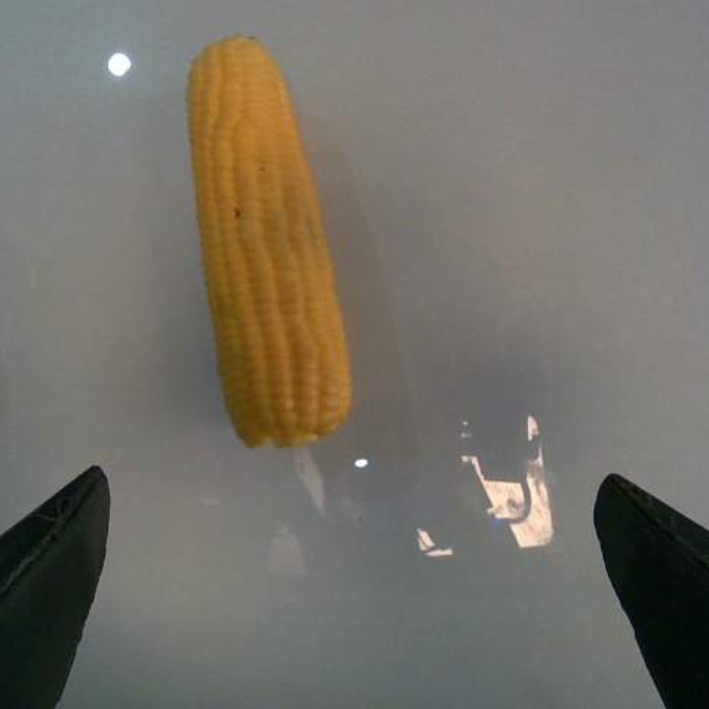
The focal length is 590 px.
What movement along the gripper's own three axes takes its tips to the corn near column 269, row 242 (millimeters)?
I'd say 20 millimeters left, 2 millimeters up and 122 millimeters forward.
